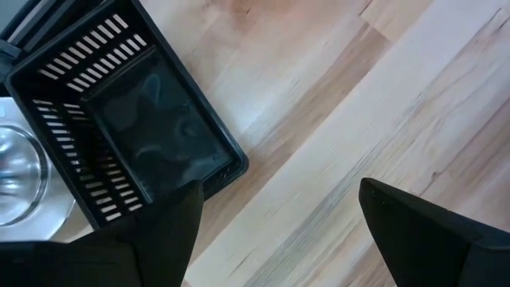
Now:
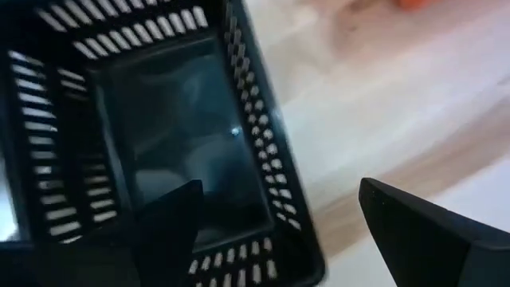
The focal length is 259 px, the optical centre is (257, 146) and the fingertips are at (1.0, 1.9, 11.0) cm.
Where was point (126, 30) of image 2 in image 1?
[95, 65]
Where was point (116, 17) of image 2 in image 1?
[85, 58]
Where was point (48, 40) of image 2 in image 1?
[50, 87]
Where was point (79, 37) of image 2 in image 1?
[68, 79]
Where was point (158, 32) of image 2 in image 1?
[116, 59]
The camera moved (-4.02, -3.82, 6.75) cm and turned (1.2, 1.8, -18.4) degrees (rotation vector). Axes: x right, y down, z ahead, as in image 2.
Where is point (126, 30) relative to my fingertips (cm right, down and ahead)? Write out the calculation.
Match in image 1: (95, 65)
Lens distortion: small
Corrected for the turn = (95, 65) rotated by (-1.2, -1.8, 18.4) degrees = (119, 21)
Disparity in y = 21 − 30 = -9 px, too small to triangulate
Depth ≈ 14.3 cm
Right of the camera = (x − centre x) × depth ÷ focal length = (126 − 257) × 14.3 ÷ 259 = -7.2 cm
Down from the camera = (y − centre y) × depth ÷ focal length = (30 − 146) × 14.3 ÷ 259 = -6.4 cm
Offset = (right, down, depth) − fingertips = (-7.2, -6.4, 14.3) − (1.0, 1.9, 11.0) = (-8.2, -8.3, 3.3) cm
Between the fingers? no
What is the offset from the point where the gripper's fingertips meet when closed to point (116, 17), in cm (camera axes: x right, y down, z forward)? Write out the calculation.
Match in image 1: (85, 58)
Lens distortion: small
Corrected for the turn = (85, 58) rotated by (-1.2, -1.8, 18.4) degrees = (111, 11)
Disparity in y = 11 − 17 = -6 px, too small to triangulate
Depth ≈ 13.3 cm
Right of the camera = (x − centre x) × depth ÷ focal length = (116 − 257) × 13.3 ÷ 259 = -7.2 cm
Down from the camera = (y − centre y) × depth ÷ focal length = (17 − 146) × 13.3 ÷ 259 = -6.6 cm
Offset = (right, down, depth) − fingertips = (-7.2, -6.6, 13.3) − (1.0, 1.9, 11.0) = (-8.2, -8.5, 2.3) cm
Between the fingers? no
